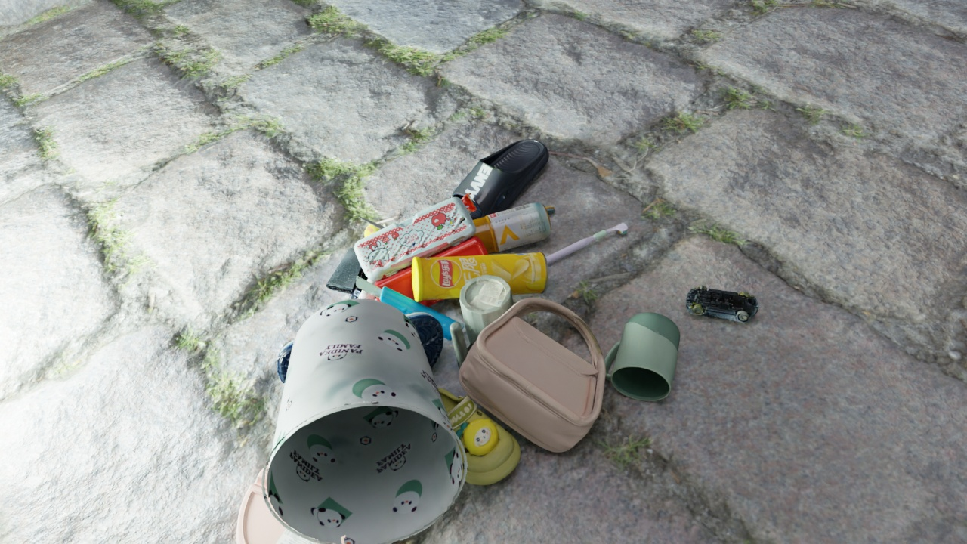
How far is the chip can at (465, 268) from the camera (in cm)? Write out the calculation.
Edge pixels: (411, 280), (547, 274)
Actual size parallel to the image plane ≈ 21.9 cm
Apparent size = sqrt((547 - 411)^2 + (280 - 274)^2) = 136 px
Focal length ≈ 690 px
Depth = focal length * actual size / apparent size = 690 * 21.9 / 136 = 111.1 cm
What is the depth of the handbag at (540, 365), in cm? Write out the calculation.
Edge pixels: (478, 335), (598, 416)
Actual size parallel to the image plane ≈ 20.8 cm
Apparent size = sqrt((598 - 478)^2 + (416 - 335)^2) = 145 px
Depth = focal length * actual size / apparent size = 690 * 20.8 / 145 = 99.0 cm
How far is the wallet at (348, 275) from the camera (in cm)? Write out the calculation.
Edge pixels: (353, 248), (328, 288)
Actual size parallel to the image plane ≈ 8.4 cm
Apparent size = sqrt((353 - 328)^2 + (288 - 248)^2) = 47 px
Depth = focal length * actual size / apparent size = 690 * 8.4 / 47 = 123.3 cm
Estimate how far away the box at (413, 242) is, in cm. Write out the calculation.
Edge pixels: (360, 263), (475, 208)
Actual size parallel to the image plane ≈ 21.3 cm
Apparent size = sqrt((475 - 360)^2 + (263 - 208)^2) = 127 px
Depth = focal length * actual size / apparent size = 690 * 21.3 / 127 = 115.7 cm
